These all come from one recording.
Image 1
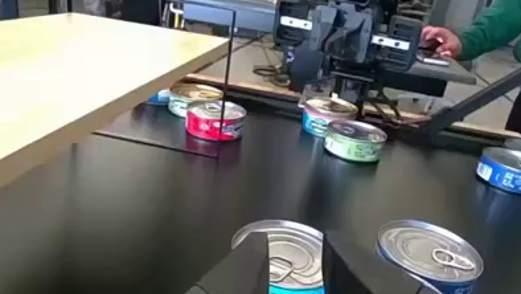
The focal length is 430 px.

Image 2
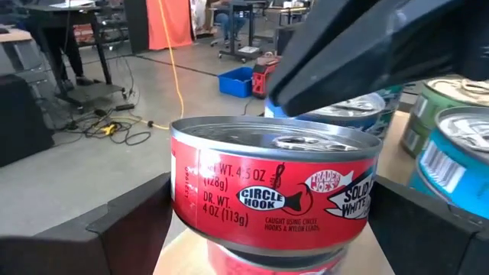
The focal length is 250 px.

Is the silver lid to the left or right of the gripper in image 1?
right
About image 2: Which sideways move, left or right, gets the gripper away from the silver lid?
left
